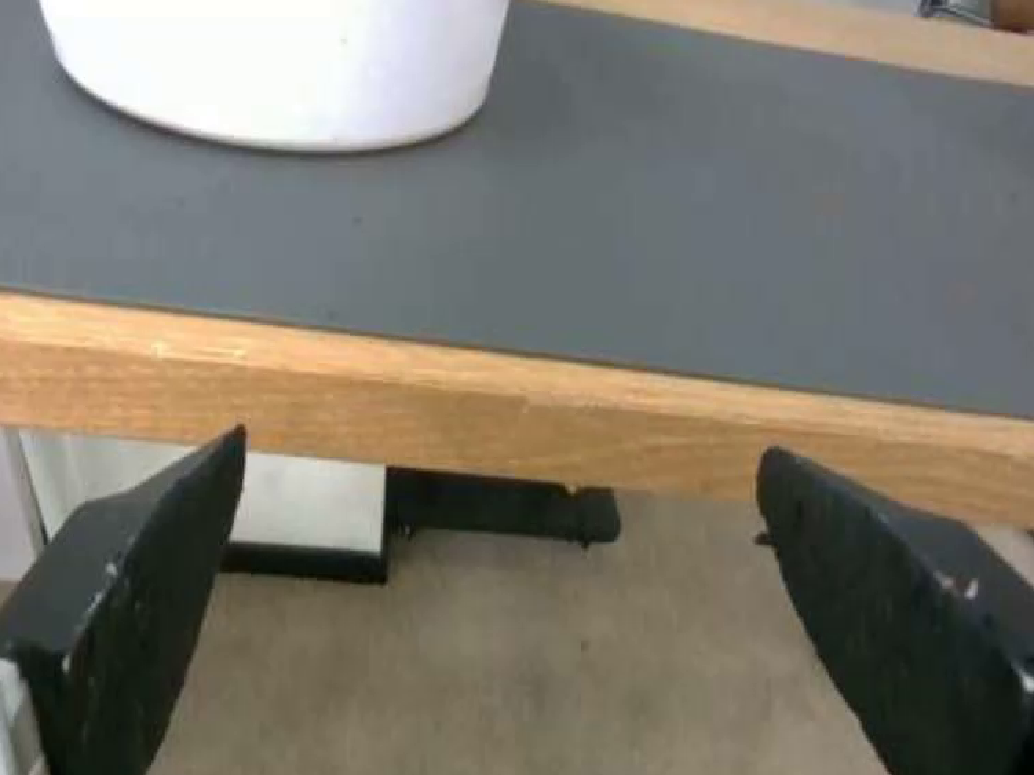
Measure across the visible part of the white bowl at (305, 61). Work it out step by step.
Actual size ≈ 16.4 cm
Endpoints: (59, 61), (493, 61)
Apparent size = 493 - 59 = 434 px
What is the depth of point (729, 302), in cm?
21.6
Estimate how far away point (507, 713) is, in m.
1.021
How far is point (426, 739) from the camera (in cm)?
97.4
